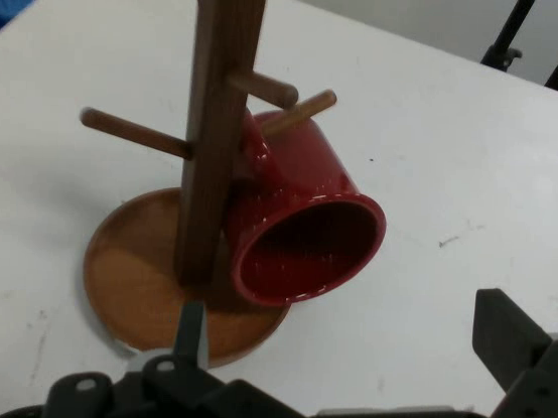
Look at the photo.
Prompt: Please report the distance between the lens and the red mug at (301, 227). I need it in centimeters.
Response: roughly 42.4 centimeters

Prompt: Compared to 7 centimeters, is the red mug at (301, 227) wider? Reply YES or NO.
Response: YES

